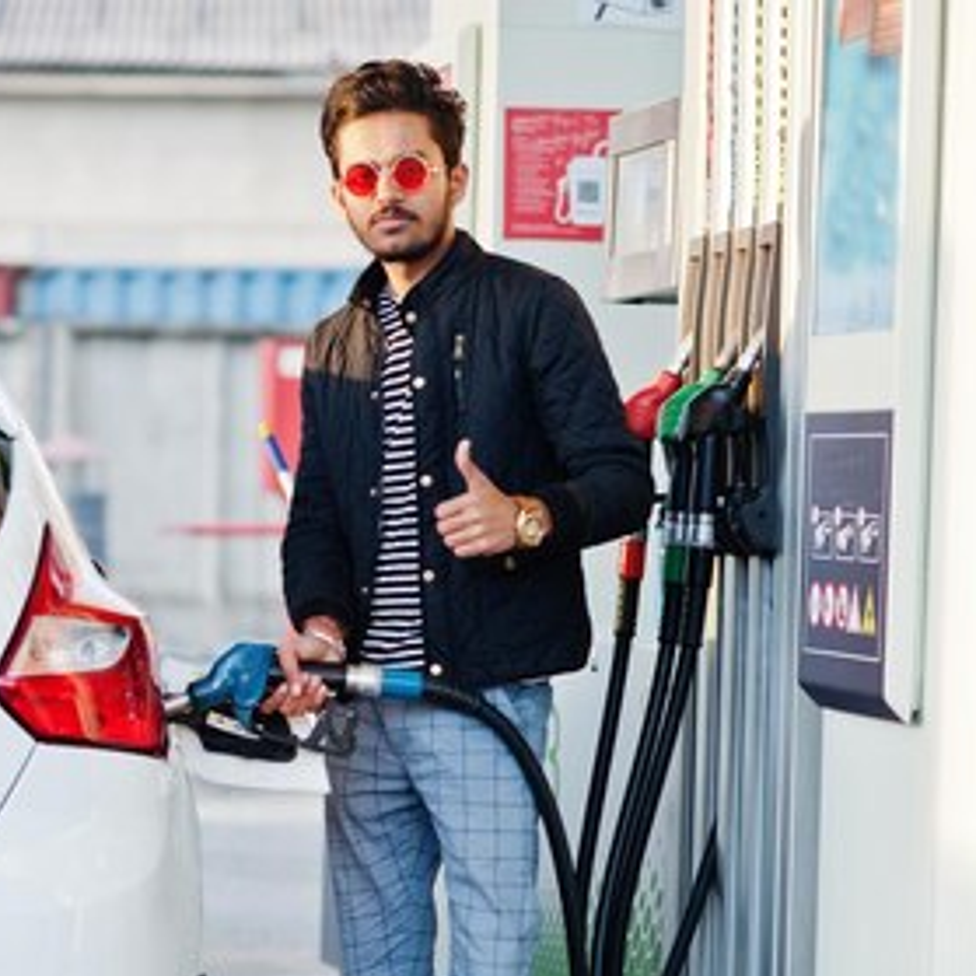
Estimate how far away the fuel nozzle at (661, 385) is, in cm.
671.5
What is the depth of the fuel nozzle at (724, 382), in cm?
633.2
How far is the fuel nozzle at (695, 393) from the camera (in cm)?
643.2
